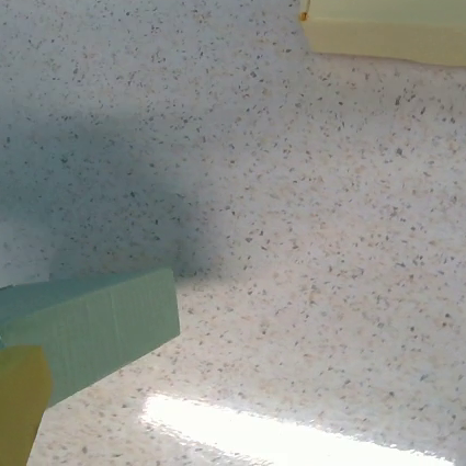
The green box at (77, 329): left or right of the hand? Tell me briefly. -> Left, as far as I can tell.
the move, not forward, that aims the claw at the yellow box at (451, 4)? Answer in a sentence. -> The offset is 9.9 centimeters to the right and 6.9 centimeters up.
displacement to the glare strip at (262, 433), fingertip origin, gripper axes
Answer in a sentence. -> Shift 0.4 centimeters to the right, 17.9 centimeters down and 11.3 centimeters forward.
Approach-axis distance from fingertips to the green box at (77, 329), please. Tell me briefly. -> About 7.2 centimeters along the axis.
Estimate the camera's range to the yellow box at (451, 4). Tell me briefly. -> Roughly 21.8 centimeters.
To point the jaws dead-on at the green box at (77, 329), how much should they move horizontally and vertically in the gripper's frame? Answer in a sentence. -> The in-plane displacement from the gripper axis to the green box at (77, 329) amounts to 7.7 centimeters to the left and 5.5 centimeters down.
